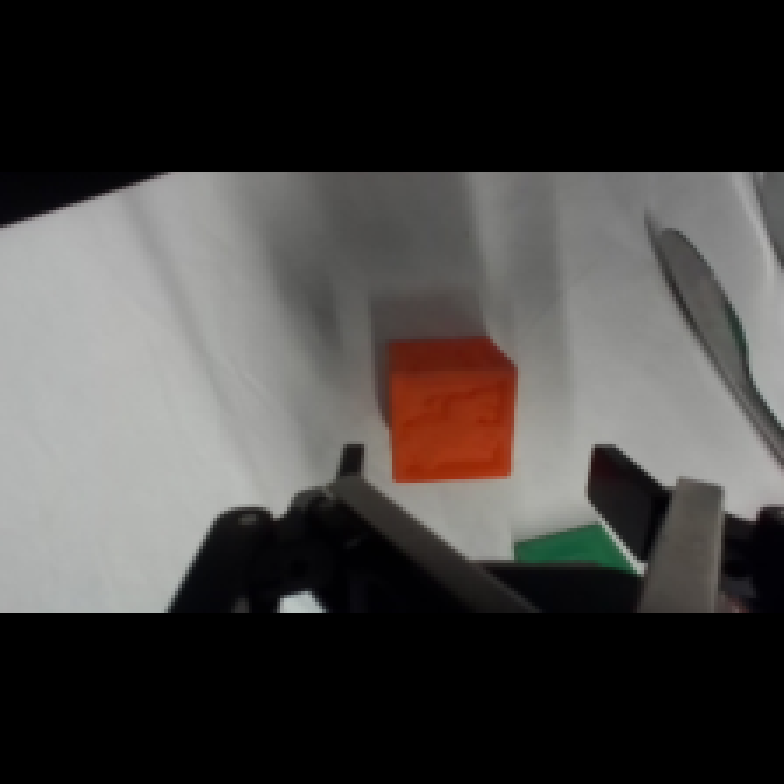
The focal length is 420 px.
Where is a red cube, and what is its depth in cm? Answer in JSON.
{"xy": [449, 407], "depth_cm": 18.8}
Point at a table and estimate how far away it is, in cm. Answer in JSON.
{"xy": [211, 351], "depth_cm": 22.6}
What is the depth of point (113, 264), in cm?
21.0
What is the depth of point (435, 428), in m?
0.19
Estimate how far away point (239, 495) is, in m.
0.25
